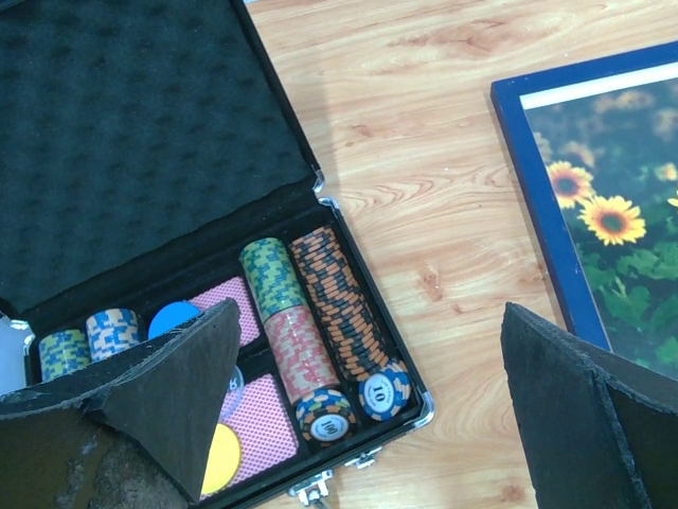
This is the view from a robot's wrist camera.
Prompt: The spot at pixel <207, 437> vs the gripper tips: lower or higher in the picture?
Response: lower

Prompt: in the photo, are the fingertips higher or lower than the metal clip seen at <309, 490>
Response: higher

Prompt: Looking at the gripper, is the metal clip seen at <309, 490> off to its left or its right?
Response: left

